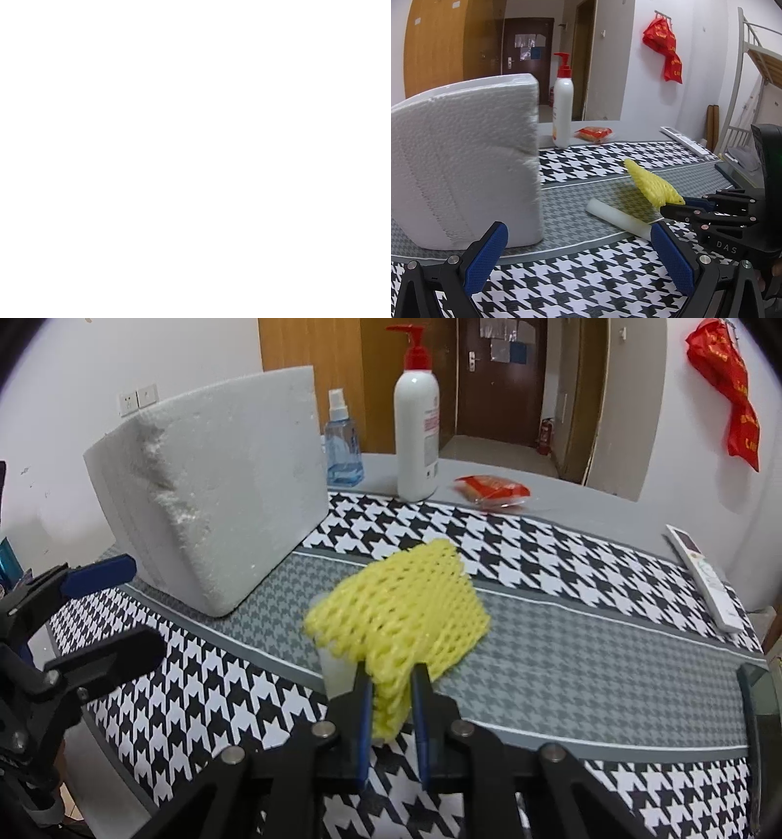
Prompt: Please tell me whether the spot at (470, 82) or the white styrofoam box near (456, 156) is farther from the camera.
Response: the spot at (470, 82)

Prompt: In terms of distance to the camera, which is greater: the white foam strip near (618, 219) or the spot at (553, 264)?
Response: the white foam strip near (618, 219)

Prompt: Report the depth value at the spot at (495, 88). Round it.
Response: 0.08 m

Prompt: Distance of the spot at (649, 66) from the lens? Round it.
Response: 1.27 m

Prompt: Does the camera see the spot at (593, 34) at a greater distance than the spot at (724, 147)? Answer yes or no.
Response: yes

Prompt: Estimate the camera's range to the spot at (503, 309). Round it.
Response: 0.10 m

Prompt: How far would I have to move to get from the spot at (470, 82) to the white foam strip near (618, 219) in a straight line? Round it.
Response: 0.28 m

